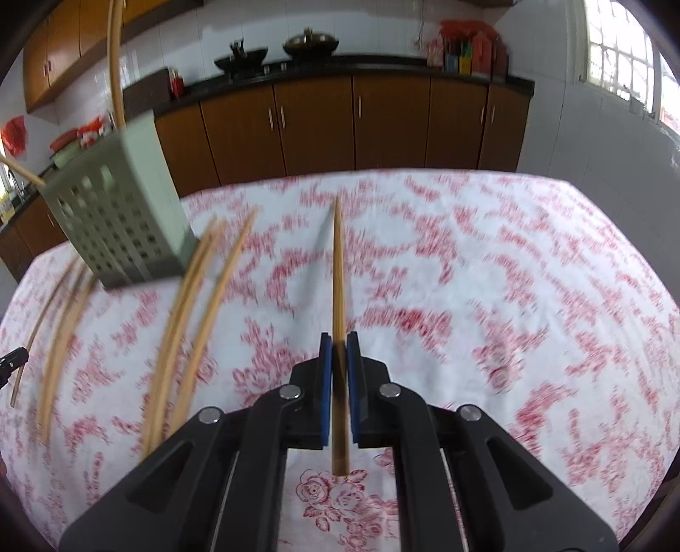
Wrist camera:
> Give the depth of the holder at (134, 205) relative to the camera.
149 mm
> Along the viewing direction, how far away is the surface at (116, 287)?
201 mm
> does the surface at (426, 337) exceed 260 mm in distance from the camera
no
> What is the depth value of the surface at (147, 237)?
172 mm
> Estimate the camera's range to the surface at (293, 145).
1180 mm
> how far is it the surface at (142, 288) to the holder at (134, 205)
88 mm
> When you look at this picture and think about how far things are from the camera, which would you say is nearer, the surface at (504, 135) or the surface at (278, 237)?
the surface at (278, 237)
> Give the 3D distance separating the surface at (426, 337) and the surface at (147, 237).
226 mm
